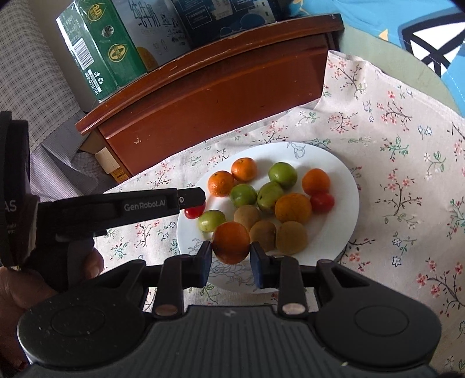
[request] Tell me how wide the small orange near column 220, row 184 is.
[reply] approximately 3.3 centimeters
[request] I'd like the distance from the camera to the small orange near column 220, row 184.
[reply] approximately 25.9 centimeters
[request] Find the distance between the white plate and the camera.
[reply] approximately 17.9 centimeters
